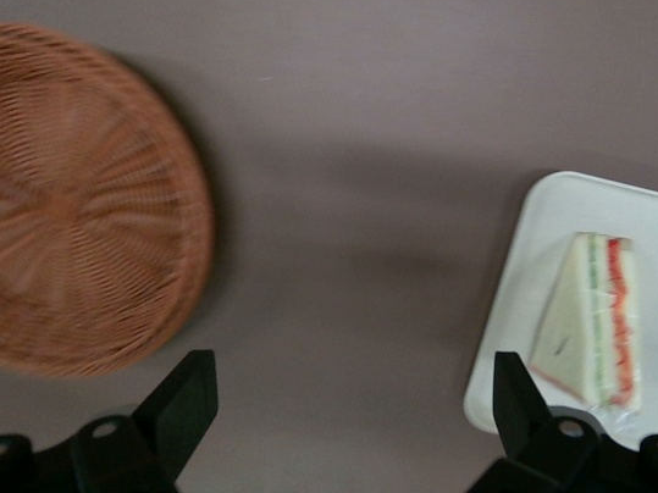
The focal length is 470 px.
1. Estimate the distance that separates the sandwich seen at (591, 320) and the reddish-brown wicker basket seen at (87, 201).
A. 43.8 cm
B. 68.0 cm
A
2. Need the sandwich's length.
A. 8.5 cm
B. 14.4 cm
B
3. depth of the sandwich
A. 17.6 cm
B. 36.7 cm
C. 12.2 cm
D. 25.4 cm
B
